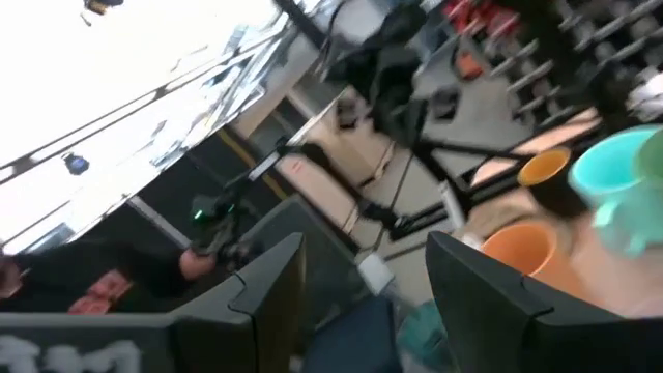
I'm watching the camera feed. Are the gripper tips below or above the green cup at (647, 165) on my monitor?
In the frame, the gripper tips are below the green cup at (647, 165).
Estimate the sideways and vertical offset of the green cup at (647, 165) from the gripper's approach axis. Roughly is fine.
It's 250 millimeters to the right and 24 millimeters down.
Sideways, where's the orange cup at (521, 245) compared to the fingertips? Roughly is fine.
187 millimeters to the right, more or less.
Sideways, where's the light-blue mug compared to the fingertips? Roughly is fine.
251 millimeters to the right, more or less.
